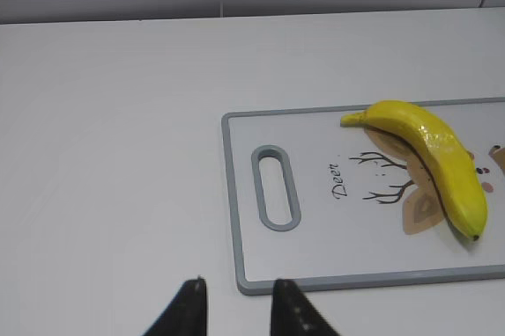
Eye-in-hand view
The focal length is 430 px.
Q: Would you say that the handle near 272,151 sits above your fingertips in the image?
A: Yes.
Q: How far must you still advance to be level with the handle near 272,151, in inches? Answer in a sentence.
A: Looking down the gripper's axis, the fingertips are behind the handle near 272,151 by 14.2 inches.
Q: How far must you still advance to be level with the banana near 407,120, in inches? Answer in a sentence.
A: Looking down the gripper's axis, the fingertips are behind the banana near 407,120 by 14.1 inches.
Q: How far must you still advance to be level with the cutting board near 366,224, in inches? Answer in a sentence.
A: Looking down the gripper's axis, the fingertips are behind the cutting board near 366,224 by 10.8 inches.
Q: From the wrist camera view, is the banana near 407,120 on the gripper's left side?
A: No
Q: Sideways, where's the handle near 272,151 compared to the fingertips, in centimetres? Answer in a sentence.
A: The arm's lateral step to align the jaws with the handle near 272,151 is 4.2 centimetres right.
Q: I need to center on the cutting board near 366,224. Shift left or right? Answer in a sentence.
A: In this image, the cutting board near 366,224 sits on the gripper's right.
